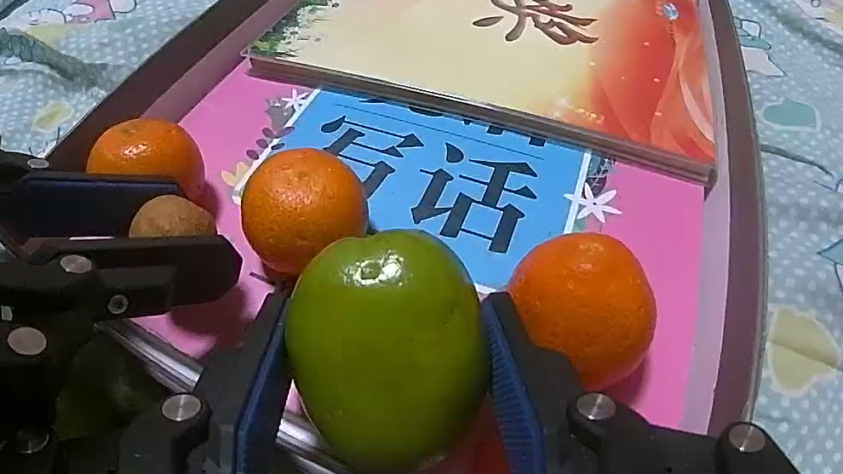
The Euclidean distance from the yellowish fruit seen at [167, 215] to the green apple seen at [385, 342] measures 75 mm.
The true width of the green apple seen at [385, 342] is 39 mm.
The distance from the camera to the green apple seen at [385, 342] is 92 mm.
